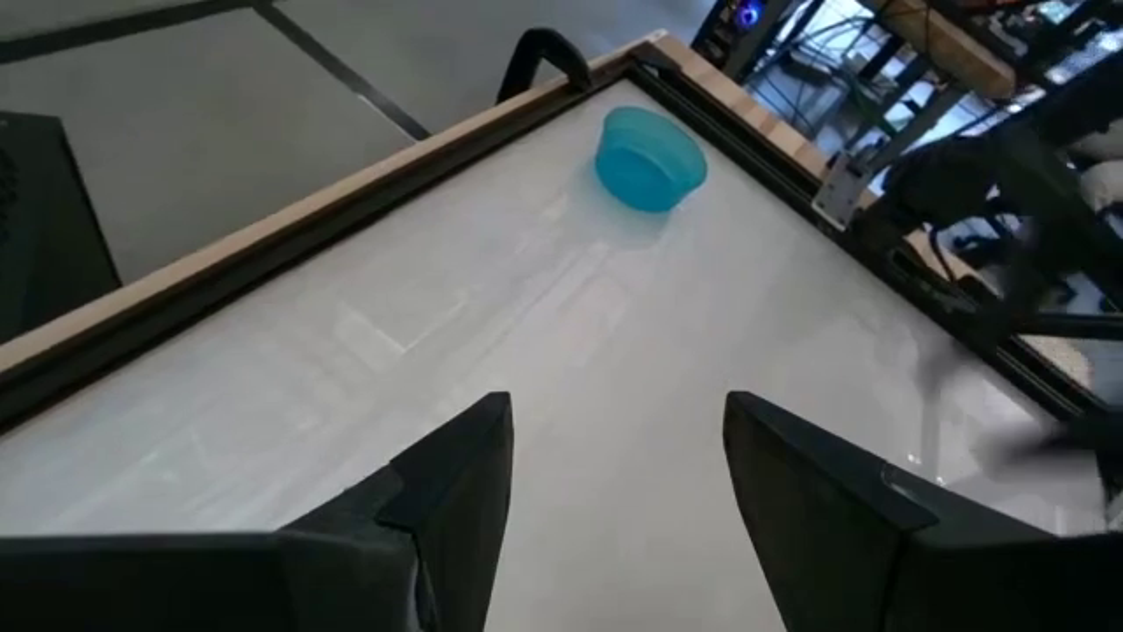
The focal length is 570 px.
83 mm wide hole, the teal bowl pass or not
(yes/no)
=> no
